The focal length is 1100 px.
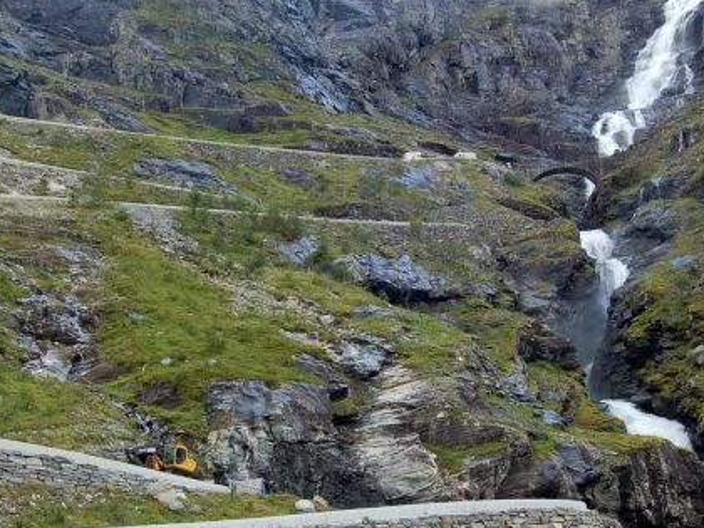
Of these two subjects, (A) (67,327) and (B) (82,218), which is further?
(B) (82,218)

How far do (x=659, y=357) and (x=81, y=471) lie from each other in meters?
50.6

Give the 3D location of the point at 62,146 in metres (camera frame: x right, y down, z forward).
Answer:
(-20.69, -8.38, 79.26)

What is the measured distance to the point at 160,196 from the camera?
71202 millimetres

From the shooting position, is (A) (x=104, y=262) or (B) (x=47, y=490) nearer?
(B) (x=47, y=490)

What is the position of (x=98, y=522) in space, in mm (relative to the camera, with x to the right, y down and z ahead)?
(-5157, 5244, 22205)

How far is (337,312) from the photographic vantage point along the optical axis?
53287mm

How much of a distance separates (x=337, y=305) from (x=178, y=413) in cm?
1767

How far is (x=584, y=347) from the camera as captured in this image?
7535 centimetres

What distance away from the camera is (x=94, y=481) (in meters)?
24.6

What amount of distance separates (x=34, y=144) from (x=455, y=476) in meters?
49.4

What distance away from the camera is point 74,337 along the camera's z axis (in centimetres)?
4425

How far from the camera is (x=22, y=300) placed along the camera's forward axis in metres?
45.3

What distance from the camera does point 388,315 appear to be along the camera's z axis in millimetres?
54387

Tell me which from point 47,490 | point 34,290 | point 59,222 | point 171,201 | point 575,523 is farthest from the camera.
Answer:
point 171,201

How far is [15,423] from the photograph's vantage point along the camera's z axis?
32.2m

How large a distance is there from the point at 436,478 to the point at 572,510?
1023cm

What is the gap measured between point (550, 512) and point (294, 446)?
1217 centimetres

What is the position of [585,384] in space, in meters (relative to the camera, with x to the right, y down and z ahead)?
(14.13, 7.29, 65.77)

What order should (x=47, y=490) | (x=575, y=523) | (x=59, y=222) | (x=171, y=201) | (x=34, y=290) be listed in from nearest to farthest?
1. (x=47, y=490)
2. (x=575, y=523)
3. (x=34, y=290)
4. (x=59, y=222)
5. (x=171, y=201)

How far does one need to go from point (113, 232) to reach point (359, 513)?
35790mm

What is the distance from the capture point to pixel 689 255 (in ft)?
261
